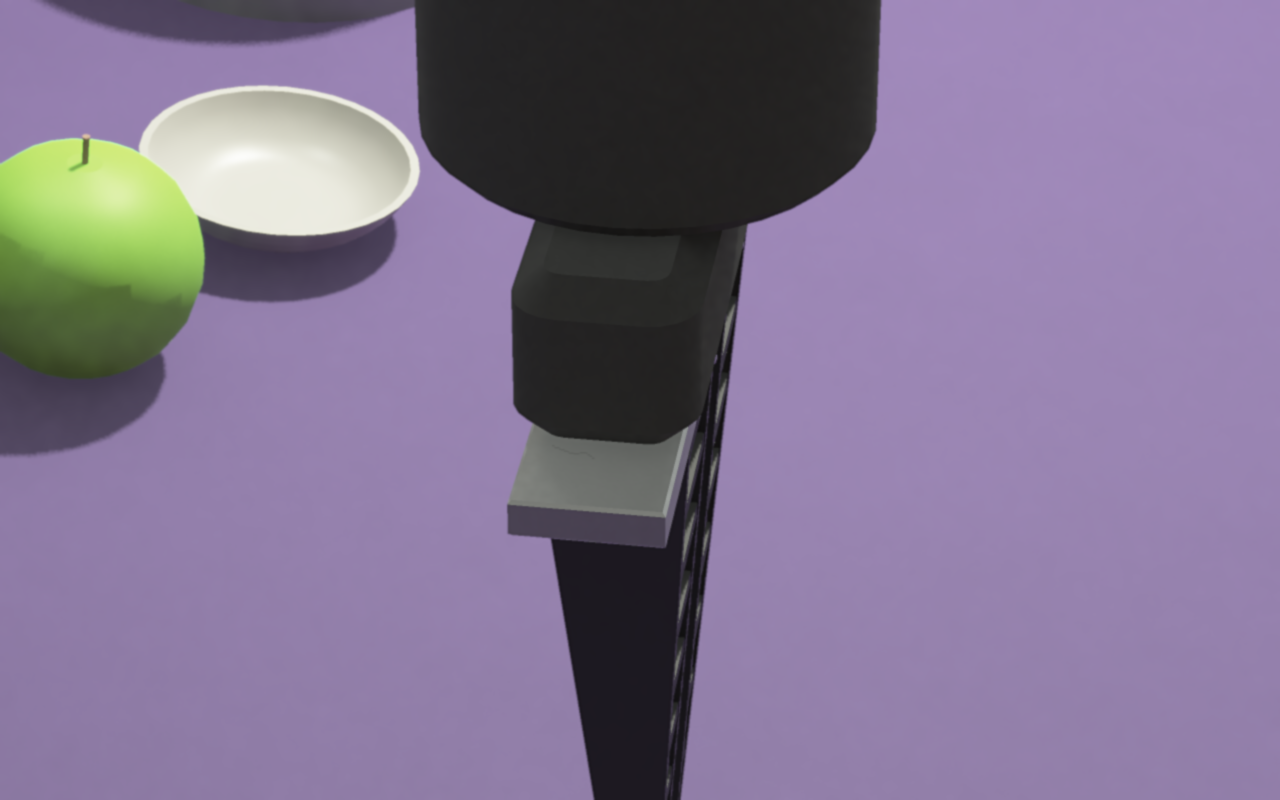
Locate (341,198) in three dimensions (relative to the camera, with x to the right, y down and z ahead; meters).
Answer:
(-0.109, -0.073, 1.373)

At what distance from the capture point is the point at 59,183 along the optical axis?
48.37 inches

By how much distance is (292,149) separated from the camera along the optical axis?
54.73 inches

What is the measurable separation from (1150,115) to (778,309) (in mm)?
229

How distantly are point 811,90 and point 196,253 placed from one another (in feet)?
2.437

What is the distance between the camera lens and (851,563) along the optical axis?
1.238m

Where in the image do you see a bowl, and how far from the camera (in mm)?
(283, 166), 1386 mm

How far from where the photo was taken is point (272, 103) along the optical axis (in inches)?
54.80

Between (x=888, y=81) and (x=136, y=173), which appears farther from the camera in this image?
(x=888, y=81)

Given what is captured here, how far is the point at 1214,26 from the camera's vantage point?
5.163 ft

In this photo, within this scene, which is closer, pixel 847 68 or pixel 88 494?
pixel 847 68

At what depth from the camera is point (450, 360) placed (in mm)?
1304

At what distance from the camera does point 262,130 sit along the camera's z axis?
139.1cm

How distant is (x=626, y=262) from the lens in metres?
0.528

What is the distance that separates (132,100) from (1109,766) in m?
0.475

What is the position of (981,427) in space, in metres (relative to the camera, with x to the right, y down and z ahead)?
(0.119, 0.010, 1.312)

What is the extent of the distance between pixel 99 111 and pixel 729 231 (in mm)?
884
